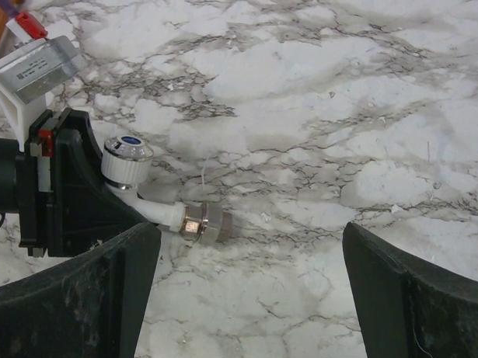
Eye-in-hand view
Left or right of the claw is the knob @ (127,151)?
left
